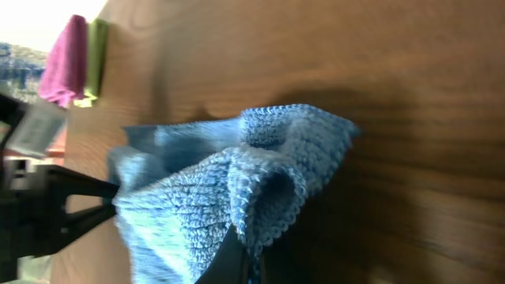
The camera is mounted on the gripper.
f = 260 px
[request] The white tag @ (43, 122) — how long is it in m?
[reply] 0.043 m
[request] The white tag @ (43, 122) and the yellow-green cloth @ (97, 28): which of them is farther from the lens?
[reply] the yellow-green cloth
